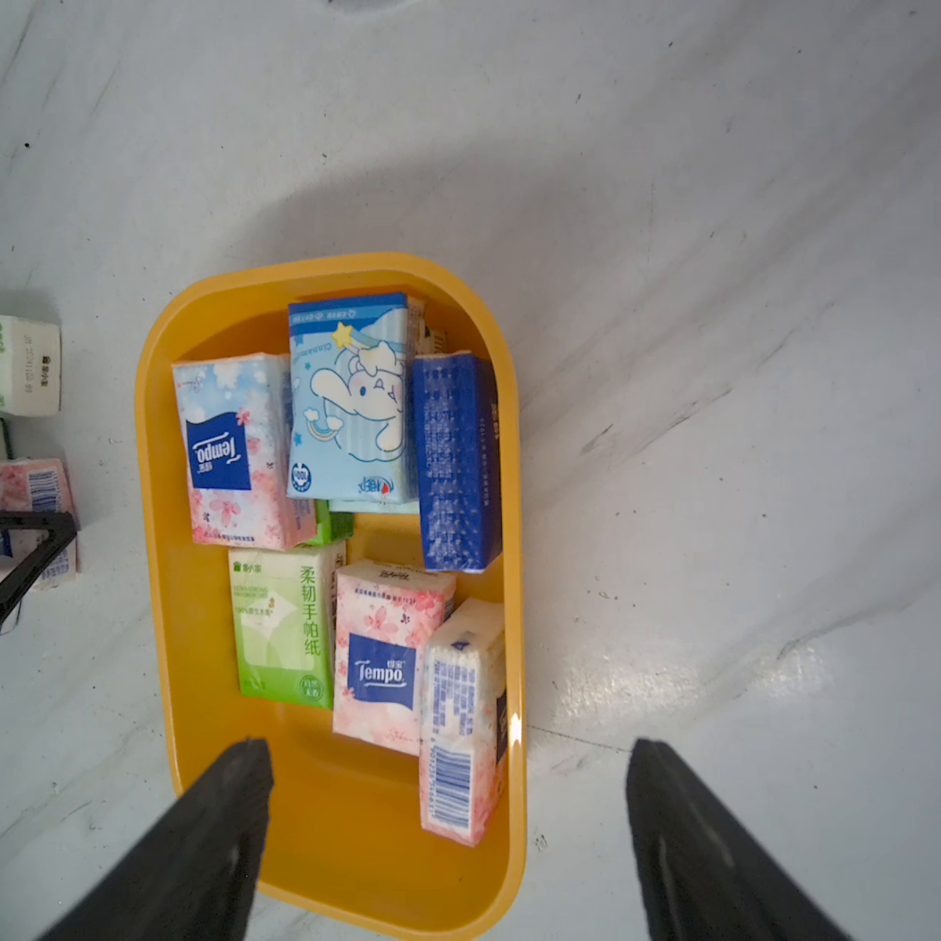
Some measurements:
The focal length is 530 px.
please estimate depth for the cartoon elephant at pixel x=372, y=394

Roughly 7.6 in.

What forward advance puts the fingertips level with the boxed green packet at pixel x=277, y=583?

Roughly 5.4 in.

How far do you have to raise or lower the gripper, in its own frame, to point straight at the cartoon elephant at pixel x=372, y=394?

1.0 in up.

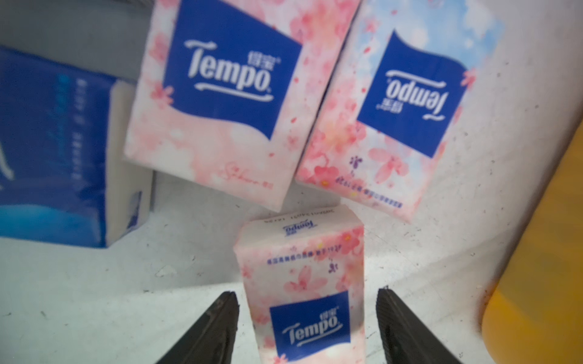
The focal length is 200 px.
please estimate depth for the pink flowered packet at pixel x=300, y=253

Roughly 2.7 in.

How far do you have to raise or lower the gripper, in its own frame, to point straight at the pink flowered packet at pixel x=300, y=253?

1.5 in up.

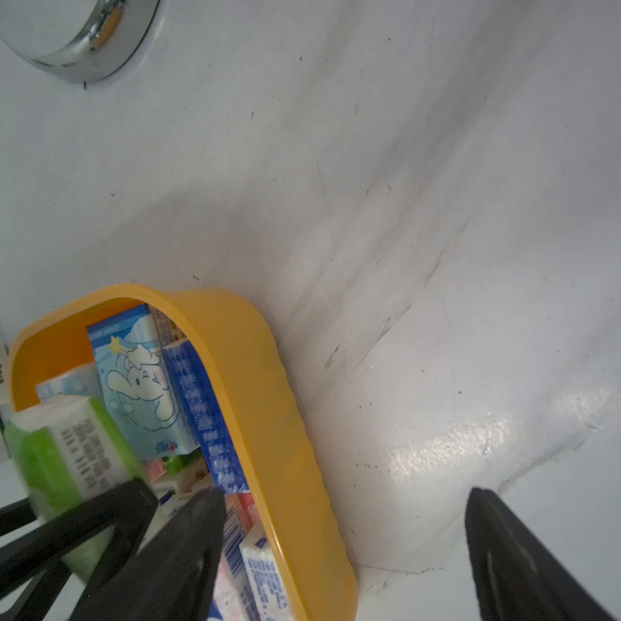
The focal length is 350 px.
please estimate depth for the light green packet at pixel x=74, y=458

Roughly 6.5 in.

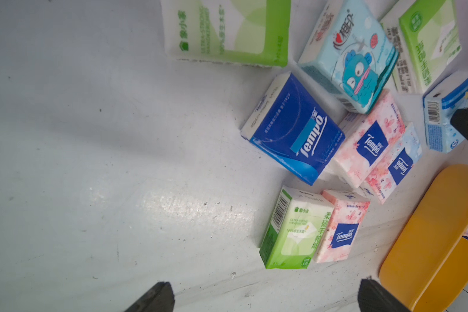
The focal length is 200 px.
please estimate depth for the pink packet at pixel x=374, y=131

Roughly 6.8 in.

